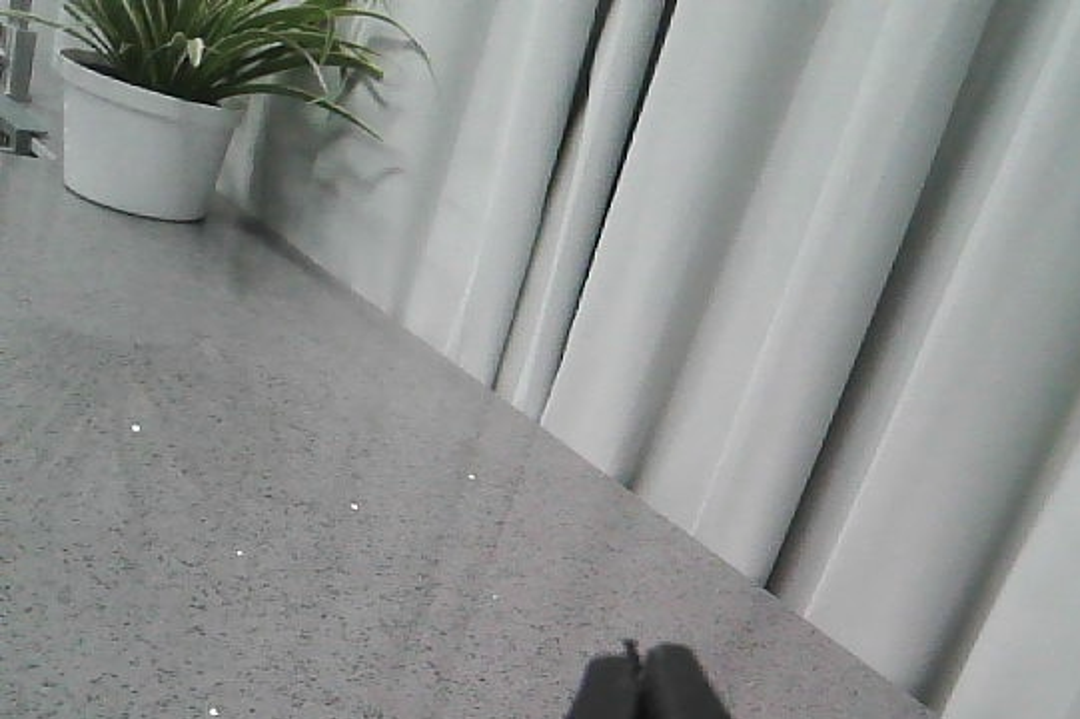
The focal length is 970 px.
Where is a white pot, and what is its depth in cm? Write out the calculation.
Pixel: (140, 130)
Opposite edges: (109, 208), (148, 91)
Apparent size = √((148 − 109)² + (208 − 91)²) = 123 px
Real size ≈ 12.9 cm
Distance from the camera = focal length × real size ÷ apparent size = 970 × 12.9 ÷ 123 = 101.7 cm
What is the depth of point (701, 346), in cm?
80.8
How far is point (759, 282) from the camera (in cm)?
76.5
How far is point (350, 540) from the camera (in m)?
0.590
